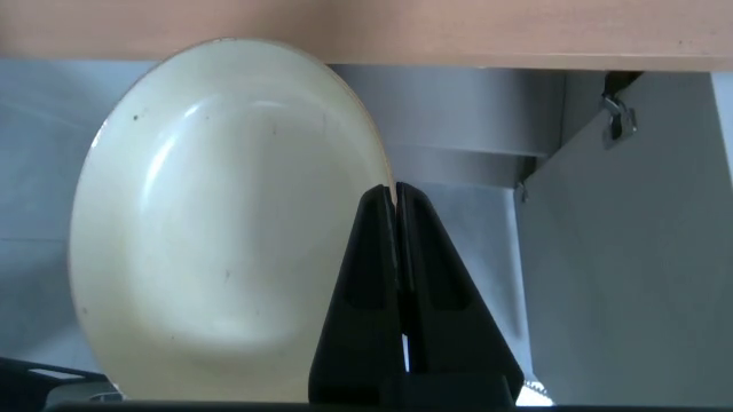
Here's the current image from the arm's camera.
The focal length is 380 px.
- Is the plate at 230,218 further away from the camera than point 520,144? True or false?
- False.
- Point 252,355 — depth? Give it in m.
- Its depth is about 0.17m.
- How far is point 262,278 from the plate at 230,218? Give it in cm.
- It comes to 3cm.
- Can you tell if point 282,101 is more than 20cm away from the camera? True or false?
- False.
